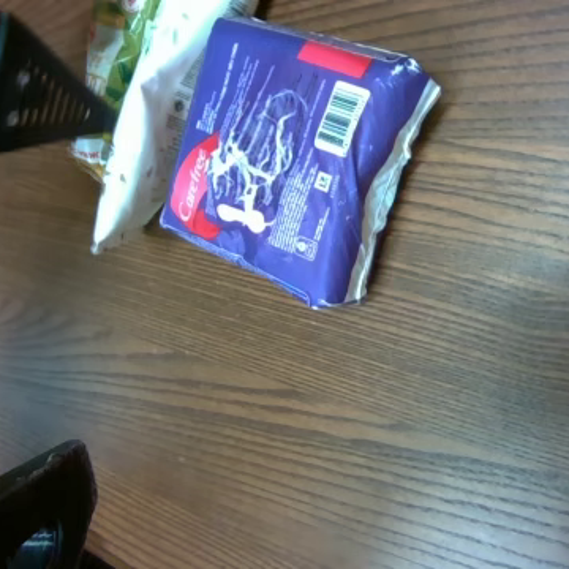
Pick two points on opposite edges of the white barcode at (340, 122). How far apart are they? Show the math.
True size ≈ 3.3 cm
Opposite edges: (329, 152), (354, 86)
Size in pixels = √((354 − 329)² + (152 − 86)²) = 71 px
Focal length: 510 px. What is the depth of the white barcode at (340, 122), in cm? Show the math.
Distance from the camera = focal length × true size ÷ size in pixels = 510 × 3.3 ÷ 71 = 23.7 cm
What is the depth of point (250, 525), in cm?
36.1
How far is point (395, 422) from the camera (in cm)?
30.3
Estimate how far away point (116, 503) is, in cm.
42.7
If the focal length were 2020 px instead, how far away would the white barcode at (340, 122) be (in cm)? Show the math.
Distance from the camera = focal length × true size ÷ size in pixels = 2020 × 3.3 ÷ 71 = 93.9 cm
